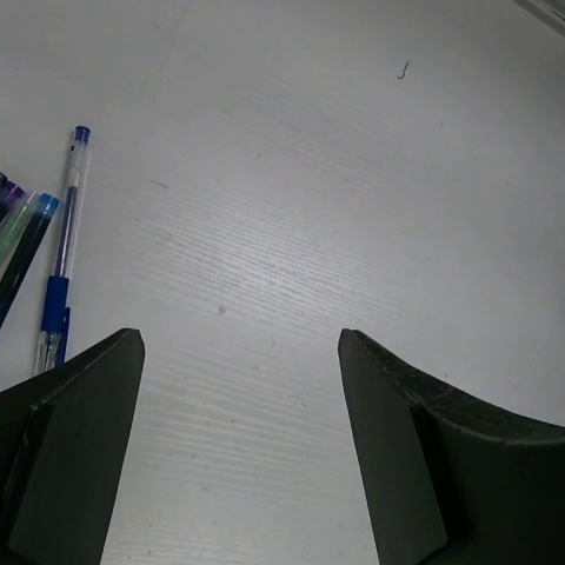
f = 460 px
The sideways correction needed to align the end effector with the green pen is 12.3 cm to the left.
